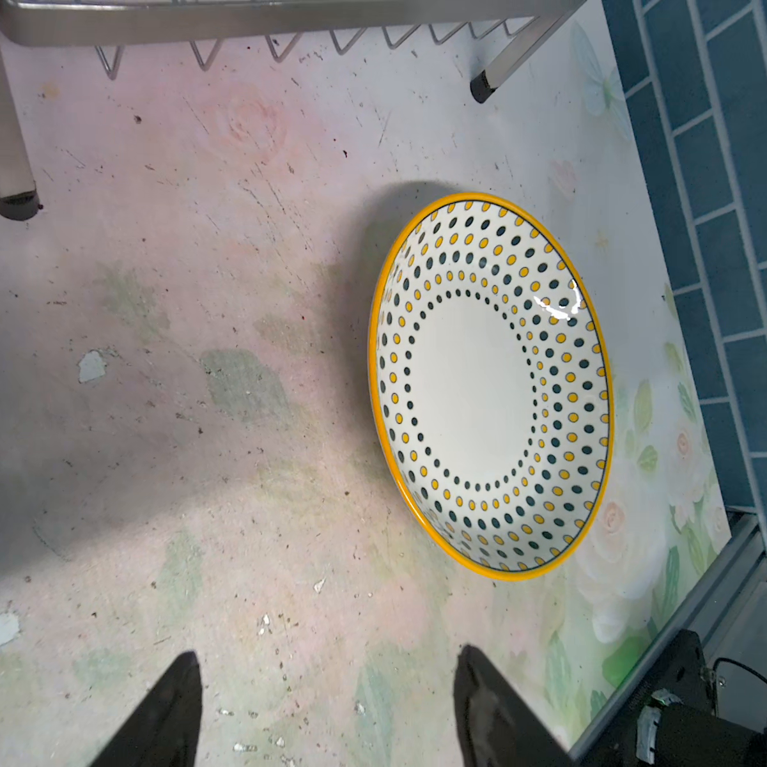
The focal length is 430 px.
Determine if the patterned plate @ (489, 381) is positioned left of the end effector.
No.
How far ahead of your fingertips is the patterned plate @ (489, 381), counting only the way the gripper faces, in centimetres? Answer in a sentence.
The gripper's remaining advance to be level with the patterned plate @ (489, 381) is 19.0 cm.
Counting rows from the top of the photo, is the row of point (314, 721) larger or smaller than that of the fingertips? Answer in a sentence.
The row number is larger for point (314, 721).
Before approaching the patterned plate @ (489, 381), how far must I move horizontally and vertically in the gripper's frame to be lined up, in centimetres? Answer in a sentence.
The sideways and vertical offset from the gripper's axis to the patterned plate @ (489, 381) is 10.3 cm right and 2.1 cm down.
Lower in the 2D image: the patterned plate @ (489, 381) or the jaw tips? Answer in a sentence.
The jaw tips are lower in the 2D image.
